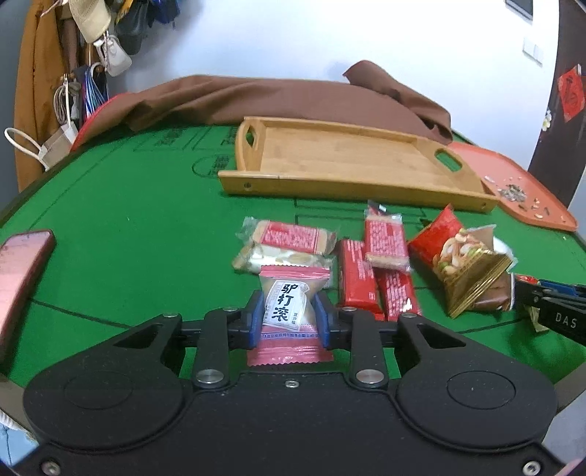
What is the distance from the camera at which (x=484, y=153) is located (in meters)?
0.581

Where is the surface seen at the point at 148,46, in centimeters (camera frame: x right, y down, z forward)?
(-58.4, -75.1, 80.8)

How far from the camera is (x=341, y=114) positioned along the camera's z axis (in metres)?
0.522

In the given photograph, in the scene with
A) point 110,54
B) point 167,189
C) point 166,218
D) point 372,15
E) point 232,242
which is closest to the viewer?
point 232,242

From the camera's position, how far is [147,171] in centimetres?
33.6

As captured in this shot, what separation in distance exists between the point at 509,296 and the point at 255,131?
1.330ft

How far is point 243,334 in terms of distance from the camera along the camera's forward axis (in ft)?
0.319

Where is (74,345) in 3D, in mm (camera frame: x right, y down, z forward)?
(-150, 79, 130)

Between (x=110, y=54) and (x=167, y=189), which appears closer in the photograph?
(x=167, y=189)

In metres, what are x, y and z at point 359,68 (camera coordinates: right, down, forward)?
(0.206, -0.498, 0.713)

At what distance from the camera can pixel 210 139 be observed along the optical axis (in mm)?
445

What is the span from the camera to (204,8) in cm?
73.8

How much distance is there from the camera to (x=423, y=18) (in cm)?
74.0

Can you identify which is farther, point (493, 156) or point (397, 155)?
point (493, 156)

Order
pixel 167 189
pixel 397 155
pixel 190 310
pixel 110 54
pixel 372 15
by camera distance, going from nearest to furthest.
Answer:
pixel 190 310 < pixel 167 189 < pixel 397 155 < pixel 110 54 < pixel 372 15

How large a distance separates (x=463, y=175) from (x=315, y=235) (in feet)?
0.955

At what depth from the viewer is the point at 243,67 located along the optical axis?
35.39 inches

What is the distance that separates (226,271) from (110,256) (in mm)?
111

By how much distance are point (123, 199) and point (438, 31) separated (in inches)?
47.54

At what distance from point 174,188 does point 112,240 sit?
10.7 centimetres

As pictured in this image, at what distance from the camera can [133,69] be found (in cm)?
86.1

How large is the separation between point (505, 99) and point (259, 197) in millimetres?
1348

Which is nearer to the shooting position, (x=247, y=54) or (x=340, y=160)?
(x=340, y=160)
